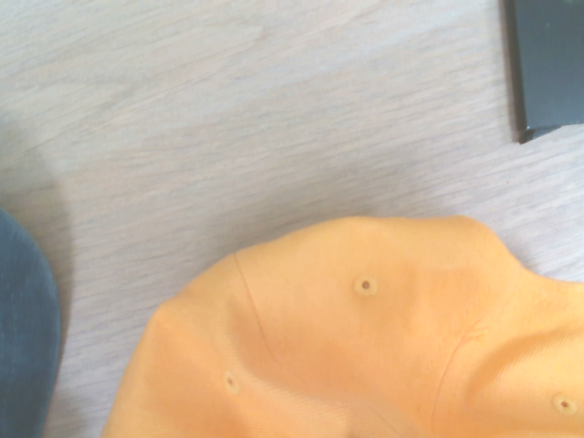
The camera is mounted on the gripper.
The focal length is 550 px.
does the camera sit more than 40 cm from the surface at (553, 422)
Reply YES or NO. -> NO
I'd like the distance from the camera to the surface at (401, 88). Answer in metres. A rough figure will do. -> The camera is 0.22 m from the surface at (401, 88).
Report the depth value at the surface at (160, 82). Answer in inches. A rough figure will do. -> Around 9 in.
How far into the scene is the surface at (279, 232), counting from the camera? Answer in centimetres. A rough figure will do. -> I'd say 23 cm.
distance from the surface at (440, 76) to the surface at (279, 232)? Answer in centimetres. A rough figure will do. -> Best guess: 9 cm.
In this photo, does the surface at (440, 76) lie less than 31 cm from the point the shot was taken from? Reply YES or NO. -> YES
